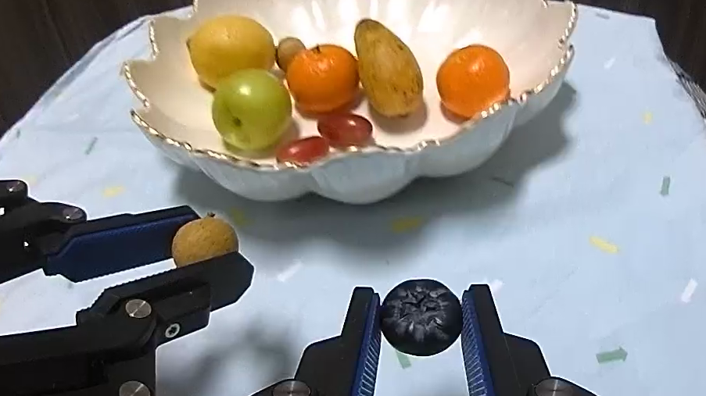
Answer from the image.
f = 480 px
Operator: If the green apple had been mistakenly moved to exactly where the dark blueberry is, which way would it need to go back in the image, right or left?
Robot: left
Operator: If a laser pointer's dot moved from the green apple to the dark blueberry on a screen displaying this picture, would it travel left or right?
Robot: right
Operator: If you had to point to where the pale blue speckled cloth at (x=605, y=226) is, would you point right or left of centre?
Robot: right
Operator: Would `dist(the dark blueberry) > dist(the green apple)` evaluate to true, with dist measured from the camera?
Robot: no
Operator: To make the dark blueberry as far from the camera as the green apple, which way would the dark blueberry need to move, toward the camera or away from the camera?
Robot: away from the camera
